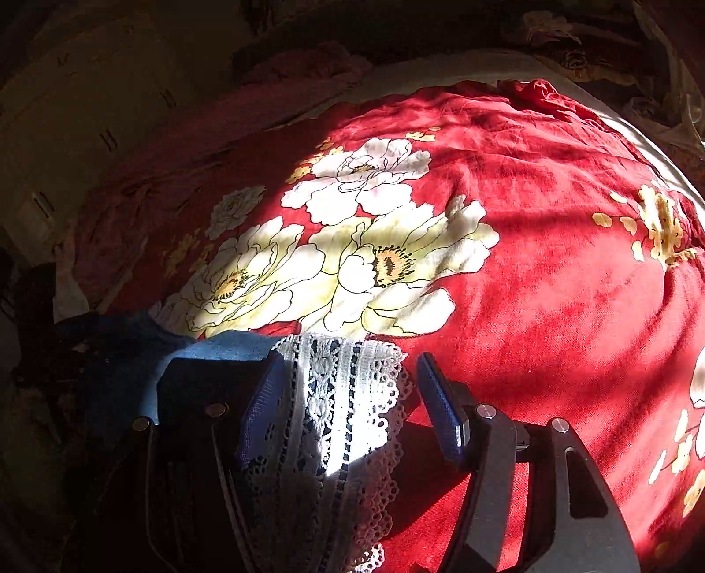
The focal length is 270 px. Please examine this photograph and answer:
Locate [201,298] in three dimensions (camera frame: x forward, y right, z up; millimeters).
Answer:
(251, -154, -9)

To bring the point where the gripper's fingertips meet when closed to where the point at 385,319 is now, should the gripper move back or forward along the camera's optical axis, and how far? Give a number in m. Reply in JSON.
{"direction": "forward", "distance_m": 0.029}

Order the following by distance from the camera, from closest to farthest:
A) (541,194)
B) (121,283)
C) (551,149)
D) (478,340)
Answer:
(478,340), (541,194), (551,149), (121,283)

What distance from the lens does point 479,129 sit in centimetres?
26.1

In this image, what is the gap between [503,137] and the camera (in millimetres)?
229

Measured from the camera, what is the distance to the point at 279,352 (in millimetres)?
118

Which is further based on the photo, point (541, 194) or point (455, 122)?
point (455, 122)

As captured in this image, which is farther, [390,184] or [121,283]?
[121,283]

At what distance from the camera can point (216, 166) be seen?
67.4 cm

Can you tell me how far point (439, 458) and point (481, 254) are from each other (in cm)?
11.7

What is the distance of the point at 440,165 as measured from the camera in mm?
236

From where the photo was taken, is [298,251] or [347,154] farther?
[347,154]

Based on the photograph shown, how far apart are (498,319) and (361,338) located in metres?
0.077

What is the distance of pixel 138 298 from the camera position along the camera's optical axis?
13.50 inches

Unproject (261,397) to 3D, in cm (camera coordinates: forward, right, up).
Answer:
(8.7, -3.1, -3.8)

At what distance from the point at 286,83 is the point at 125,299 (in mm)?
794

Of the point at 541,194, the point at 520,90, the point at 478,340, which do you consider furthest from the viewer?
the point at 520,90

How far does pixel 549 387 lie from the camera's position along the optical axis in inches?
3.68

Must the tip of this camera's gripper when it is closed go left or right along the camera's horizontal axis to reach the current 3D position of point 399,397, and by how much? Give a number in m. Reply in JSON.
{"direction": "right", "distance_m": 0.021}

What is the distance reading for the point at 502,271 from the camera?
0.450 ft

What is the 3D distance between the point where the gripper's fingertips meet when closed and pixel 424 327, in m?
0.044

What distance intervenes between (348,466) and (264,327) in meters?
0.122

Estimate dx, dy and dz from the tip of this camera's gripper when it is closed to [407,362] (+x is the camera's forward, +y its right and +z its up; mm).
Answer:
(5, 28, -1)

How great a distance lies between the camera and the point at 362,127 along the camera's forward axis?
38.2cm

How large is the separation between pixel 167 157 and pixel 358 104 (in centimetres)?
54.0

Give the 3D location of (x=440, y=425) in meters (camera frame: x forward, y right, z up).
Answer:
(0.080, 0.031, -0.046)

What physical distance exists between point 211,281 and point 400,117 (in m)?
0.362
